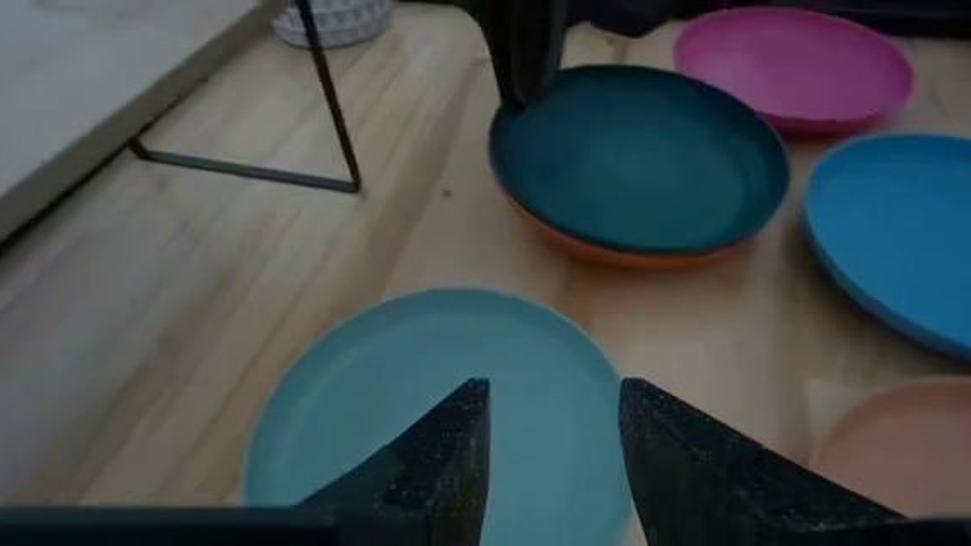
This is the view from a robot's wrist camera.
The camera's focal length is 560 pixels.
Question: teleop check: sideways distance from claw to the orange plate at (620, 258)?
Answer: It comes to 5.4 cm right.

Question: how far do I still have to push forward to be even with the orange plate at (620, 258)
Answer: I'd say 22.9 cm.

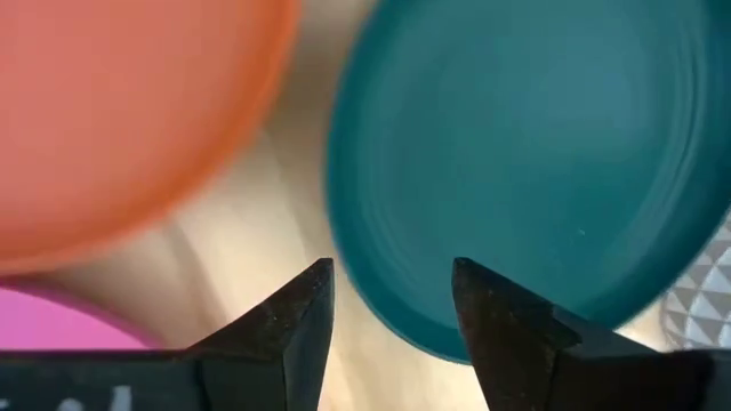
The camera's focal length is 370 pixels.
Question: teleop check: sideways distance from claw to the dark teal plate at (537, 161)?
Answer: It comes to 6.8 cm right.

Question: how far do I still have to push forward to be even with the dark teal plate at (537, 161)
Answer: I'd say 6.7 cm.

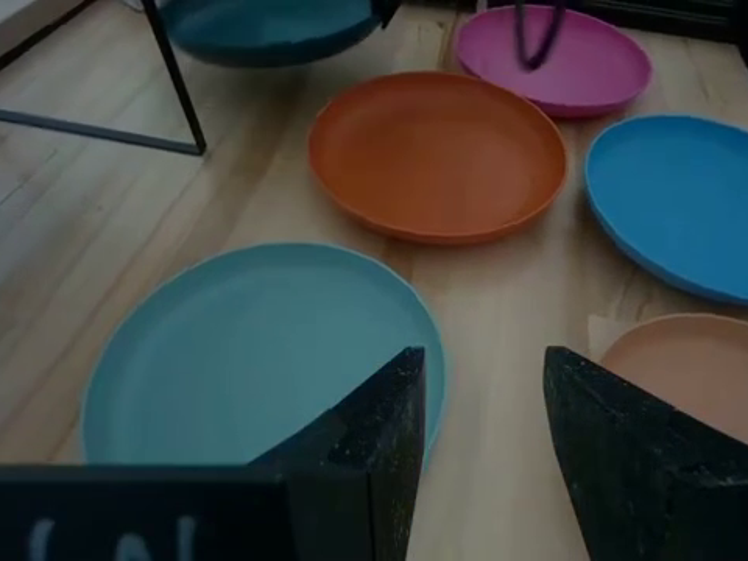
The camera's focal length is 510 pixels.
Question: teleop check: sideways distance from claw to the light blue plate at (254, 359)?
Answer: It comes to 12.3 cm left.

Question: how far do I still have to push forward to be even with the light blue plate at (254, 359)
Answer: I'd say 16.8 cm.

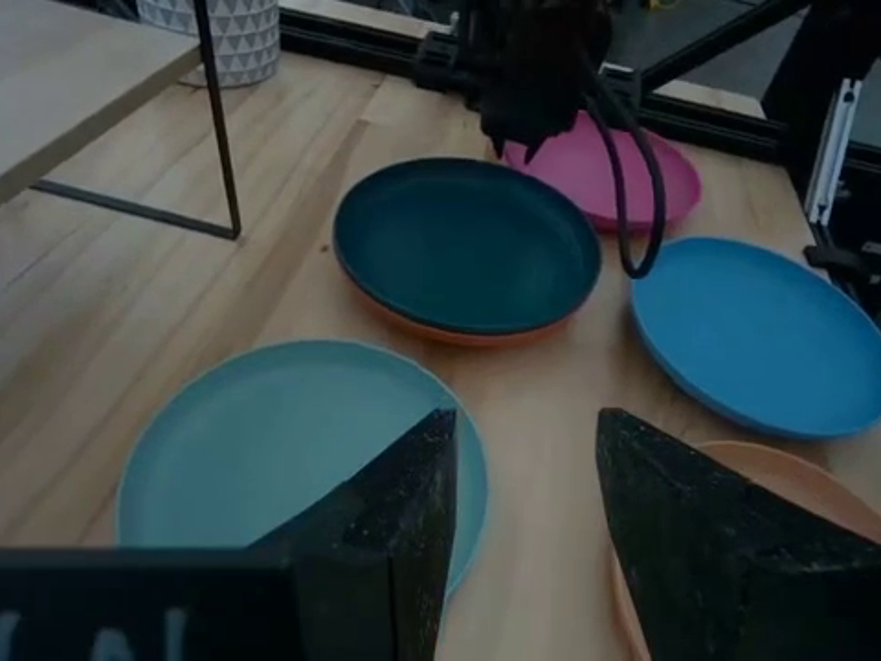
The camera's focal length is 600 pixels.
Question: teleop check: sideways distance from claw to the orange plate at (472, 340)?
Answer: It comes to 1.6 cm left.

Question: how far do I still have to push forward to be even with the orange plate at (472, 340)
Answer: I'd say 27.9 cm.

